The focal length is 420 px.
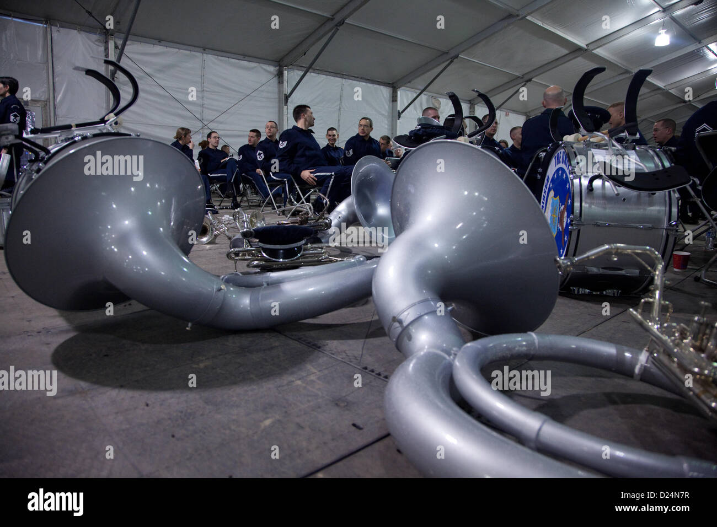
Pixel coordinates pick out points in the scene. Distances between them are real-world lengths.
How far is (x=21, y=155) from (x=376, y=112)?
8.69 metres

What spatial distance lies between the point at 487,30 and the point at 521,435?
9987mm

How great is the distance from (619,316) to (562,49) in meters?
10.3

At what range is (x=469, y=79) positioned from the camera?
11.5 metres

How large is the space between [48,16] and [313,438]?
851 cm

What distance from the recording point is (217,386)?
1417 mm

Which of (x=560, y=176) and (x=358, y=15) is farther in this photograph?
(x=358, y=15)

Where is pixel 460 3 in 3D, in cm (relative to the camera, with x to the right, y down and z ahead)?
(190, -487, 793)

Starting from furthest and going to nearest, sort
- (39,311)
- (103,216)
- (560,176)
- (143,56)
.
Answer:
(143,56) → (560,176) → (39,311) → (103,216)

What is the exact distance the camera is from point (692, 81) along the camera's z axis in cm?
1390

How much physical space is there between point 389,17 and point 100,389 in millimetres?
8817

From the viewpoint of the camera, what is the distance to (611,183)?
236cm

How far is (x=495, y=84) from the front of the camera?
12.0 meters

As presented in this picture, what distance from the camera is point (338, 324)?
2066 millimetres

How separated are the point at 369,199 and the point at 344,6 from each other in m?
5.90

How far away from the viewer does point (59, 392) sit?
1369 millimetres

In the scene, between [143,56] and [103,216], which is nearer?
[103,216]

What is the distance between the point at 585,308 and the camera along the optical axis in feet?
7.72

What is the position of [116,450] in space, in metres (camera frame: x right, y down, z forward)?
(-0.62, 0.48, 1.08)

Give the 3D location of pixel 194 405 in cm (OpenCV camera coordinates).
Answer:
(-50, 43, 130)

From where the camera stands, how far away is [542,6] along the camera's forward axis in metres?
8.20

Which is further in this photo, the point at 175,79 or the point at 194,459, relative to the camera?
the point at 175,79

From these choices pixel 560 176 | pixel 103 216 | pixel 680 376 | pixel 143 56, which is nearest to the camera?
pixel 680 376
